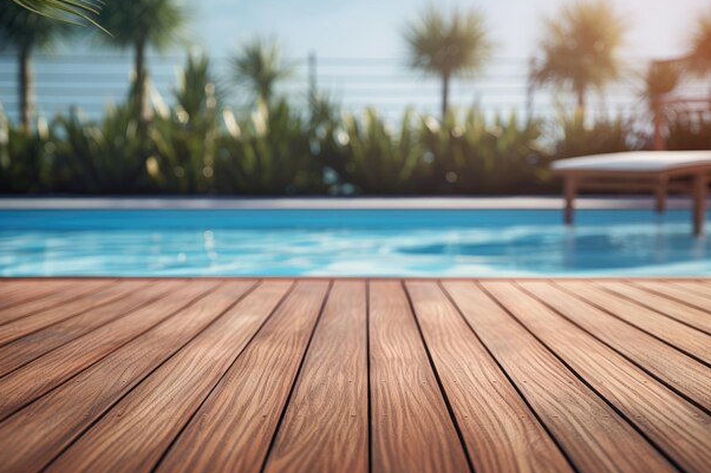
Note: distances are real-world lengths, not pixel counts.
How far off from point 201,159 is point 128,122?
2.85 feet

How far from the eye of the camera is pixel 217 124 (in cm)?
680

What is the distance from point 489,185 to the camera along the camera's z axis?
23.4ft

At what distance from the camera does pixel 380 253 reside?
4.28 metres

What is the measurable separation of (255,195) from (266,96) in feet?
18.4

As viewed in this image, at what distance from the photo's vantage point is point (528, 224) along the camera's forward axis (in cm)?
534

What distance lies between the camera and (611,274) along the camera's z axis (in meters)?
3.40

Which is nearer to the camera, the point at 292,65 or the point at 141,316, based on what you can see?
the point at 141,316

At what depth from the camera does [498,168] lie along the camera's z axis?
7.08 metres

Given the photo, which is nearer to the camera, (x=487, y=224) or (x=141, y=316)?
(x=141, y=316)

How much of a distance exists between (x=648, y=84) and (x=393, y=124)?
3.91m

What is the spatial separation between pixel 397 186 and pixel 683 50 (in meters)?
9.11

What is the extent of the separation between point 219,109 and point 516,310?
601 cm

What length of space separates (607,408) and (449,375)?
0.29 meters

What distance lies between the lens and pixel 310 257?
414 centimetres

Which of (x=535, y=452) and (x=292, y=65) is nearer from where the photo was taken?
(x=535, y=452)

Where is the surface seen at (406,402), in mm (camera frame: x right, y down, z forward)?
(87, 283, 1118)

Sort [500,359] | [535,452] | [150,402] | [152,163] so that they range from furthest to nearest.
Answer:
[152,163] → [500,359] → [150,402] → [535,452]

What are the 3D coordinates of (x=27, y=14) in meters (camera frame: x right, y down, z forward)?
(-5.16, -3.49, 10.37)

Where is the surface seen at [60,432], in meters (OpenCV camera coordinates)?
(-0.44, 0.29, 0.99)

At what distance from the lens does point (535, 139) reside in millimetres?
7210

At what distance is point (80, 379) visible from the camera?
4.06 ft

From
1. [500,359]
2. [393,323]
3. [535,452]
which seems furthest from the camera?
[393,323]
